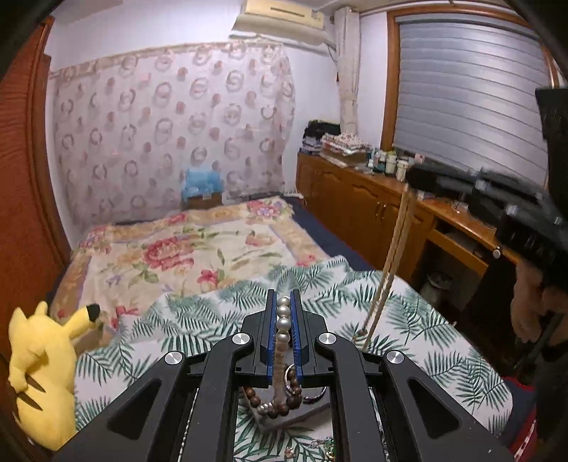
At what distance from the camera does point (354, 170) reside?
5.146 feet

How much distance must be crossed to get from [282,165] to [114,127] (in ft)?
5.503

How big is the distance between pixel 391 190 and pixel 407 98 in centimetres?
94.1

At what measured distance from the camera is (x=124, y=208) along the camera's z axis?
1.588 meters

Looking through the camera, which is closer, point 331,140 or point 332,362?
point 332,362

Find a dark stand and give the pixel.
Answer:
(302, 412)

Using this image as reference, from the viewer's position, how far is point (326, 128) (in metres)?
1.845

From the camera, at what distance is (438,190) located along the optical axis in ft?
0.338

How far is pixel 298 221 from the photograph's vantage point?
4.269 ft

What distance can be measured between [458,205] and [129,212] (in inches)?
103.41

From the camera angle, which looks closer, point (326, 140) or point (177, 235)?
point (177, 235)

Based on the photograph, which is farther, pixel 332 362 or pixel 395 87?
pixel 395 87

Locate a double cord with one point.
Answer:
(387, 270)

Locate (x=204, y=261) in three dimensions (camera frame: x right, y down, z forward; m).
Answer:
(-0.353, 0.084, 0.926)

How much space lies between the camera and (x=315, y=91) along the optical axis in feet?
5.995

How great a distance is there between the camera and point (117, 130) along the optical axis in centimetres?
123.9

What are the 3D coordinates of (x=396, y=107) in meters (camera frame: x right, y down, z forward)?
(0.983, -1.173, 1.449)

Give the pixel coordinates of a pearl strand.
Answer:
(282, 323)

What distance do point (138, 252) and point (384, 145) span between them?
1993 mm

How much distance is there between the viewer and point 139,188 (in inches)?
62.35
